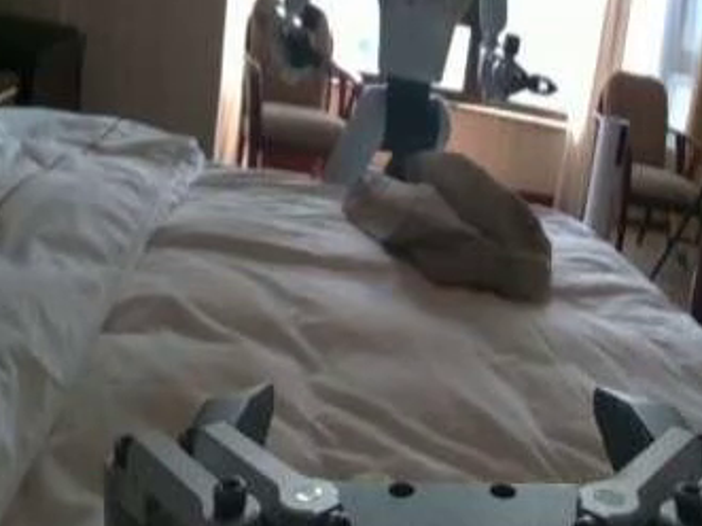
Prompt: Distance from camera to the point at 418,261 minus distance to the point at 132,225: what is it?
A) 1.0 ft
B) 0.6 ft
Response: B)

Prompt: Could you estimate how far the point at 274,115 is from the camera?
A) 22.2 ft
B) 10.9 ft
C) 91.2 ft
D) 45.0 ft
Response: B)

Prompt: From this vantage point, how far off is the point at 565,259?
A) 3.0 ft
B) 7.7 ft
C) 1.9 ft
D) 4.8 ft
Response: D)

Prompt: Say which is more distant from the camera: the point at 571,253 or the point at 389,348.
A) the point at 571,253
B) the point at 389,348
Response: A)

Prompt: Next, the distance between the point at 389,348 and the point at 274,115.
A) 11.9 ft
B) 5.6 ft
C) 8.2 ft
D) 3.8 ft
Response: C)

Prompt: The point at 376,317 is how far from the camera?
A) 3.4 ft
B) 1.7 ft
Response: A)

